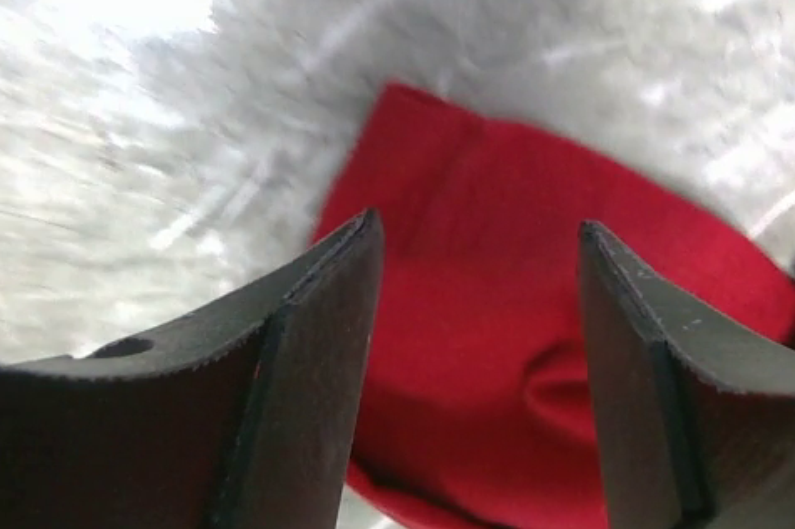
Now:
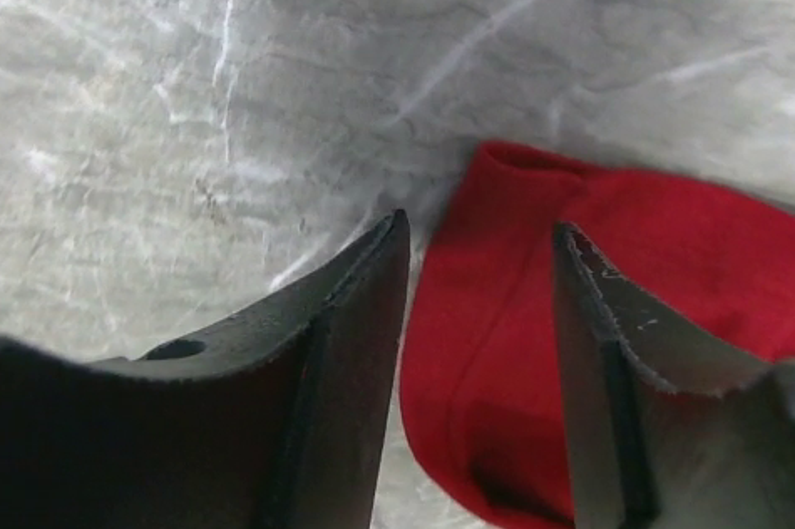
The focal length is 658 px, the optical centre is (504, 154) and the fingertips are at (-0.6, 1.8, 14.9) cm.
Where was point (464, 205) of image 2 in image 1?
[357, 168]
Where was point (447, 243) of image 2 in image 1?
[341, 205]
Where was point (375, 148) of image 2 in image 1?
[276, 102]
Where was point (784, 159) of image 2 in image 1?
[645, 149]
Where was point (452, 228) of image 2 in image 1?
[346, 192]
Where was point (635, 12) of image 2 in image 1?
out of view
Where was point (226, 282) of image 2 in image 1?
[111, 235]
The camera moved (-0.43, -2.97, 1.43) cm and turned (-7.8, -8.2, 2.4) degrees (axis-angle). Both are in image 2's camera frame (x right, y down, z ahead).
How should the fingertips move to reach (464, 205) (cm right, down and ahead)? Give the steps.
In image 1: (357, 168)
Lens distortion: small
Without the rotation = (357, 168) rotated by (7.8, 8.2, -2.4) degrees = (452, 83)
Disparity in y = 83 - 205 = -122 px
Pixels from centre = 83 - 154 = -71 px
Depth = (focal length * move down - pixels from centre * move ahead) / disparity = (658 * (-2.97) - (-71) * 1.43) / (-122) = (-1954.26 - (-101.53)) / (-122) = -1852.73 / (-122) = 15.2 cm
Right of the camera = (x - centre x) * depth / focal length = (464 - 504) * 15.2 / 658 = -0.9 cm
Down from the camera = (y - centre y) * depth / focal length = (205 - 154) * 15.2 / 658 = 1.2 cm
Offset = (right, down, depth) - fingertips = (-0.9, 1.2, 15.2) - (-0.6, 1.8, 14.9) = (-0.3, -0.6, 0.3) cm
Would closing now pinch that exact spot? maybe
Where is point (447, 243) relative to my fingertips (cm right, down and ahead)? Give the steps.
In image 1: (341, 205)
Lens distortion: small
Without the rotation = (341, 205) rotated by (7.8, 8.2, -2.4) degrees = (439, 120)
Disparity in y = 120 - 243 = -123 px
Pixels from centre = 120 - 154 = -34 px
Depth = (focal length * move down - pixels from centre * move ahead) / disparity = (658 * (-2.97) - (-34) * 1.43) / (-123) = (-1954.26 - (-48.62)) / (-123) = -1905.64 / (-123) = 15.5 cm
Right of the camera = (x - centre x) * depth / focal length = (447 - 504) * 15.5 / 658 = -1.3 cm
Down from the camera = (y - centre y) * depth / focal length = (243 - 154) * 15.5 / 658 = 2.1 cm
Offset = (right, down, depth) - fingertips = (-1.3, 2.1, 15.5) - (-0.6, 1.8, 14.9) = (-0.7, 0.3, 0.6) cm
Would closing now pinch that exact spot? yes
